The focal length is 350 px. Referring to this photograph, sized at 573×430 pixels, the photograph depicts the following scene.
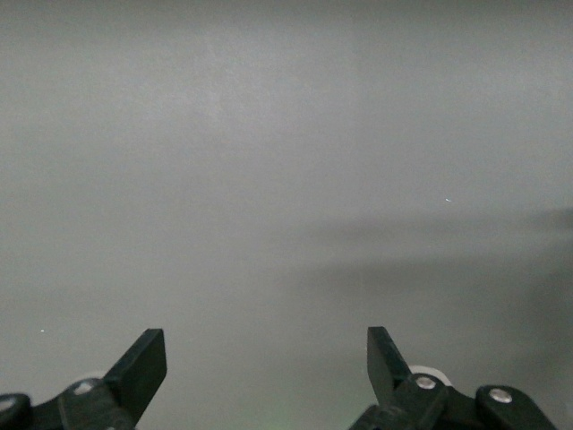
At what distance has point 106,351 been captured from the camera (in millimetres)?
608

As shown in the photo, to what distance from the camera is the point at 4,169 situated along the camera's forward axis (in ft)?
1.802

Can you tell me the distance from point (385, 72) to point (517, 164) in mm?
243

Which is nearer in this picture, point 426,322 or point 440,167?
point 440,167

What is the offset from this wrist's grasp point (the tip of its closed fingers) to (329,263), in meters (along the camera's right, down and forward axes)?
(0.076, 0.010, 0.394)

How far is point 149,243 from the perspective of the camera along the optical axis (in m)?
0.565

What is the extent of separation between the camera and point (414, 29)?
48.5cm

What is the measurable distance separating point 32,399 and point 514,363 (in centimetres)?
85.7

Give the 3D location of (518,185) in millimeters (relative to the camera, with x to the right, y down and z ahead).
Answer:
(349, -50, 523)

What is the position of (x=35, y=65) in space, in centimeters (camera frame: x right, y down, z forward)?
(-38.0, -22.9, 51.6)

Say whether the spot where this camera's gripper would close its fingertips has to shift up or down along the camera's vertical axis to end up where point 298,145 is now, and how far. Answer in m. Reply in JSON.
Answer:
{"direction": "up", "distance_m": 0.173}

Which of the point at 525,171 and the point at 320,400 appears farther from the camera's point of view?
the point at 320,400

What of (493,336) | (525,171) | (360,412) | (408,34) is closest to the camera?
(408,34)

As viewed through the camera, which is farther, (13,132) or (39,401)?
(39,401)

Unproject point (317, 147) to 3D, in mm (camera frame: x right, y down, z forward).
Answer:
(42, -108, 524)

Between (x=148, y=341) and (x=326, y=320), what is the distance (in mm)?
473

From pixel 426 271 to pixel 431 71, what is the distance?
0.996ft

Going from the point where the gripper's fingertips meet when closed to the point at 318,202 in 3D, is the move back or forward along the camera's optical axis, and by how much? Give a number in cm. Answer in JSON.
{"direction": "forward", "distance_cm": 37.6}

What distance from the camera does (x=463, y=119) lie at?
1.663 feet

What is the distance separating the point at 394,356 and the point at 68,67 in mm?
604

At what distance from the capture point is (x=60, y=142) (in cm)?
53.8

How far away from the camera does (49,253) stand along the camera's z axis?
57.5cm

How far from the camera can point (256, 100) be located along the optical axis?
0.514m

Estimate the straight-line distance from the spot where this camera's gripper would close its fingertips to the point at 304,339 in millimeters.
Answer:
446

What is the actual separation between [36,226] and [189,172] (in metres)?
0.276

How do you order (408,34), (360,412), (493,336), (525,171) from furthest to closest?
(360,412), (493,336), (525,171), (408,34)

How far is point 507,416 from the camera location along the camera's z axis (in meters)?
0.089
